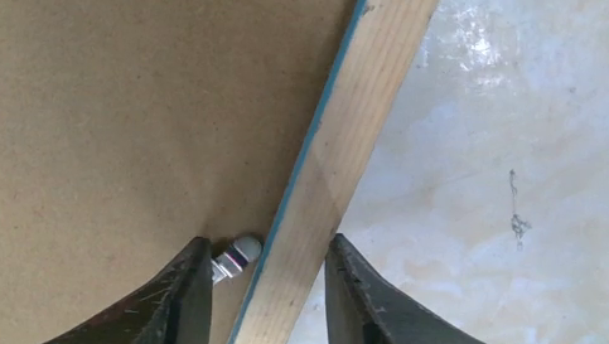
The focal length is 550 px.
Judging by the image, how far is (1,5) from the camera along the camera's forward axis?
129 mm

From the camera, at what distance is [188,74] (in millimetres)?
136

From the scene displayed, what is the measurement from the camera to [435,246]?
163mm

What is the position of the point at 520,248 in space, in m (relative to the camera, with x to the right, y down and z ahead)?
(0.064, 0.023, 0.163)

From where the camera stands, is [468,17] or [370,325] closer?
[370,325]

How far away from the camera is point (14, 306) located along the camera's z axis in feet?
0.559

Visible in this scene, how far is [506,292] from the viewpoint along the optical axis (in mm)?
170

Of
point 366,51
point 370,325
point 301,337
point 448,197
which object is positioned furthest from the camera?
point 301,337

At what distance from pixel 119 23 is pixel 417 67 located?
0.075m

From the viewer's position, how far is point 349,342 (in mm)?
99

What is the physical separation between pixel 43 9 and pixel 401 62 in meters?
0.087

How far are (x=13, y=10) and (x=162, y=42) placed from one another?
3.7 centimetres

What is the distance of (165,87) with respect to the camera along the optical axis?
0.452ft

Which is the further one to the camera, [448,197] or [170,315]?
[448,197]

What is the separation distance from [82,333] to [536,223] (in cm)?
12.7

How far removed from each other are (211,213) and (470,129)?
7.5 centimetres

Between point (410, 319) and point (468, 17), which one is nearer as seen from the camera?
point (410, 319)

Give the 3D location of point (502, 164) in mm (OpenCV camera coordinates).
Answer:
(54, -2, 151)

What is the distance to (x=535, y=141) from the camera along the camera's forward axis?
0.486ft

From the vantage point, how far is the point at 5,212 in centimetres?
15.4

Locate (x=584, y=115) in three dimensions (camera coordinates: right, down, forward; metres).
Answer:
(0.073, -0.015, 0.145)

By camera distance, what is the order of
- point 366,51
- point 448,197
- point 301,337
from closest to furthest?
1. point 366,51
2. point 448,197
3. point 301,337
